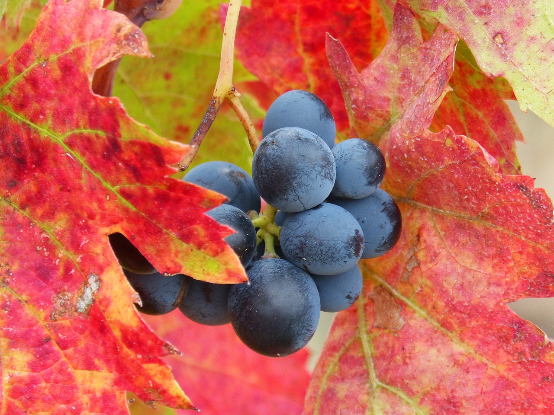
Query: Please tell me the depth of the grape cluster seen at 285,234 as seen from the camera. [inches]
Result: 4.8 inches
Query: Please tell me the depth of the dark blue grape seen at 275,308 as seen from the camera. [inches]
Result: 4.6 inches
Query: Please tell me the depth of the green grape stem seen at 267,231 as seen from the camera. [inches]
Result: 5.1 inches
